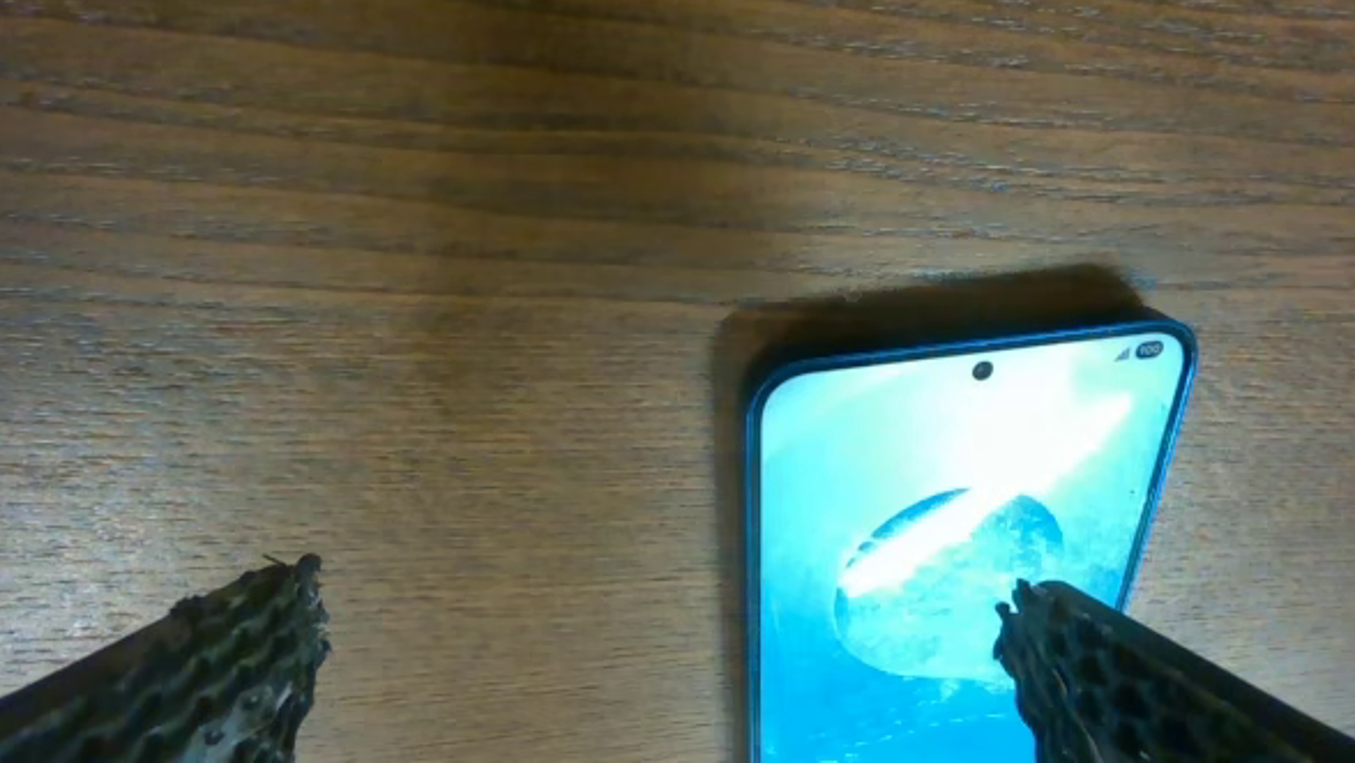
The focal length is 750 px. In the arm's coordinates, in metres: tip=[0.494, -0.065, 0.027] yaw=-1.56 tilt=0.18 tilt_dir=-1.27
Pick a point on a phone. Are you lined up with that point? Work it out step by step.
Phone: pixel (957, 464)
Spot straight below the gripper: (639, 472)
Gap right in the image ≈ 0.052 m
Gap up in the image ≈ 0.002 m
Image right, in the arm's axes = (cos(yaw), sin(yaw)) = (cos(-1.56), sin(-1.56)) = (0.011, -1.000)
Image up, in the arm's axes = (-sin(yaw), cos(yaw)) = (1.000, 0.011)
Move = gap right × image right + gap up × image up = 0.052 × (0.011, -1.000) + 0.002 × (1.000, 0.011) = (0.003, -0.052) m
Target = tip + move = (0.494, -0.065) + (0.003, -0.052) = (0.497, -0.117) m
Length of the move = √(0.003² + (-0.052)²) = 0.052 m
Lined up (within 0.02 m)? 0.052 ≥ 0.02, so no
